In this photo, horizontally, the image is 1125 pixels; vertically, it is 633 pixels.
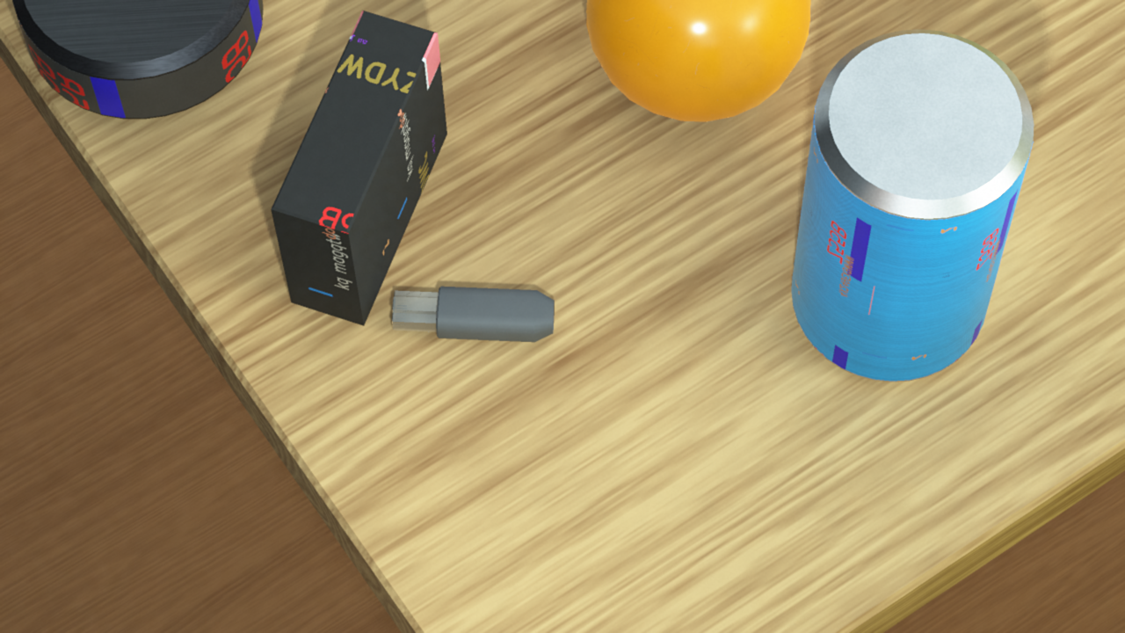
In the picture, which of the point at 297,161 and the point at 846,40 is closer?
the point at 297,161

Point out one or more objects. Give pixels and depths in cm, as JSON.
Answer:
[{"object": "can", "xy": [908, 202], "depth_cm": 83.3}]

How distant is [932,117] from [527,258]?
17.5 cm

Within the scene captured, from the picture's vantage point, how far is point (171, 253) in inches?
38.02

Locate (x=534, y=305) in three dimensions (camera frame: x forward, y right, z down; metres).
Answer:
(0.940, -0.009, -0.004)

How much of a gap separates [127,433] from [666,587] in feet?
3.304

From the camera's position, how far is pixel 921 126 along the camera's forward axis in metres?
0.844

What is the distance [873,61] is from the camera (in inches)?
33.62

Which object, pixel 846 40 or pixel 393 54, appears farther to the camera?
pixel 846 40

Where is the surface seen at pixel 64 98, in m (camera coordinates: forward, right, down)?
(0.989, -0.175, -0.077)

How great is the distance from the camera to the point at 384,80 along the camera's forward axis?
91.6 cm

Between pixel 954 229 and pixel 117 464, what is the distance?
1.099 meters

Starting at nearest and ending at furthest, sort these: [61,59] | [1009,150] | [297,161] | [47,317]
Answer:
[1009,150] → [297,161] → [61,59] → [47,317]

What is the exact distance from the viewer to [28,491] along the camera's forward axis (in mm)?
1846

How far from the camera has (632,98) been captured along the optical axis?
961 millimetres

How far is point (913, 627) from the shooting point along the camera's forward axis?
179.7 centimetres

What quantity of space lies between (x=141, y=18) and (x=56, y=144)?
3.339 feet

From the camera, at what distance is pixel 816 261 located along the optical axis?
0.895 meters
